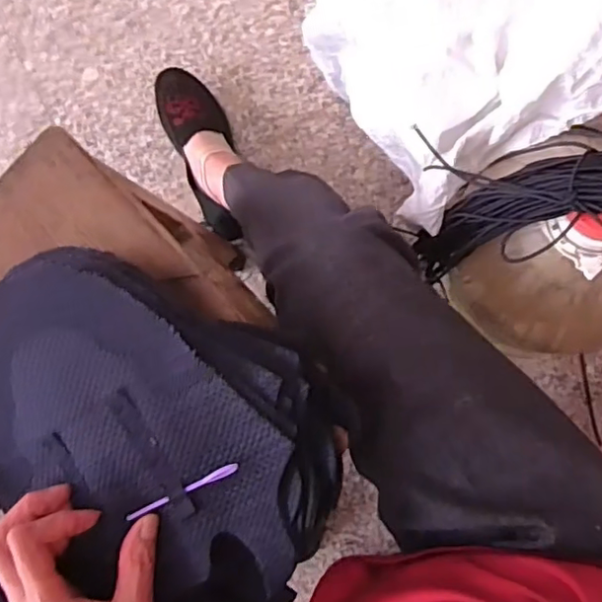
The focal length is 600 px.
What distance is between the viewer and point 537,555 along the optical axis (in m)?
0.373

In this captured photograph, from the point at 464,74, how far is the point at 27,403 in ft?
1.412

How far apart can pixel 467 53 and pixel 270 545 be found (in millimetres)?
422

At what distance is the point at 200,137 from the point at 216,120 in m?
0.067

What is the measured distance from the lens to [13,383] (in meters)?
0.394

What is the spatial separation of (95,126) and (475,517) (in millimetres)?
771

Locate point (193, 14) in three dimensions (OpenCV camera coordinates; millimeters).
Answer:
(-154, -414, 913)

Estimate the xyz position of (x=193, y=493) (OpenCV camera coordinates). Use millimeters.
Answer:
(-66, 120, 369)

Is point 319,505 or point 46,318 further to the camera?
point 46,318

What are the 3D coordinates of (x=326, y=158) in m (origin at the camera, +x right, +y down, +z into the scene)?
(0.038, -0.204, 0.882)

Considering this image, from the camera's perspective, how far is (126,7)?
3.076ft

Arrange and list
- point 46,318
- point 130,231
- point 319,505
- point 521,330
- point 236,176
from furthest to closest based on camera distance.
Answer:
point 236,176 > point 521,330 > point 130,231 > point 46,318 > point 319,505

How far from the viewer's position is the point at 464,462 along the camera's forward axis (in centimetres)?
41.6

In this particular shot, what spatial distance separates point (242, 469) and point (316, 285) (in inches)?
6.02

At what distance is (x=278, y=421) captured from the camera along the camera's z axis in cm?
37.0

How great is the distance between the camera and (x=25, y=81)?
0.986 meters

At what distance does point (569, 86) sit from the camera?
46.9 cm

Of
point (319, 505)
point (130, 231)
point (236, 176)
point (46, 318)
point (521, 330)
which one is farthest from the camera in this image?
point (236, 176)

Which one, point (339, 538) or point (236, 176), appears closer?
point (236, 176)

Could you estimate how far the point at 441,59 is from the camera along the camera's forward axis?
521 mm

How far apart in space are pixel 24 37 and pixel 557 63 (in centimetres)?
82.3

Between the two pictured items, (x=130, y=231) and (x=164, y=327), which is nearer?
(x=164, y=327)

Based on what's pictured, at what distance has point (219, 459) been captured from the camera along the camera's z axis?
371 mm
